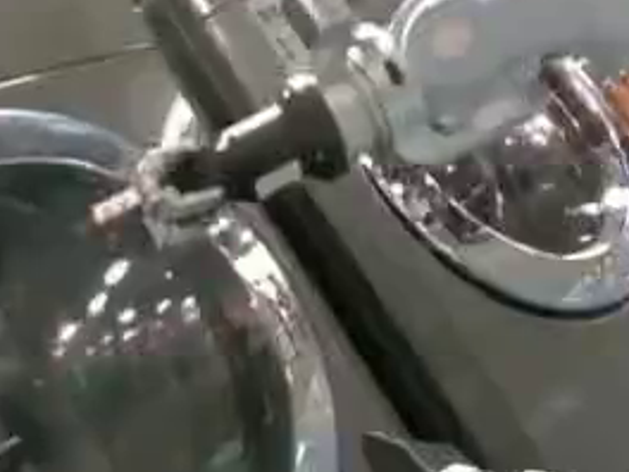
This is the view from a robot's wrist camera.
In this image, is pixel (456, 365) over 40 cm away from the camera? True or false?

true

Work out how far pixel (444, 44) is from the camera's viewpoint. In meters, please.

Looks like 0.488 m.

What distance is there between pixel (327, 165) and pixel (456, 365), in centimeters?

I get 51.3 cm.

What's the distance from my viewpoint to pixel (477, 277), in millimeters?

1013 mm.

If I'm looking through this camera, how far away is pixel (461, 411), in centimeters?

It's about 91.9 cm away.

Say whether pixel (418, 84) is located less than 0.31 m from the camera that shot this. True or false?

false

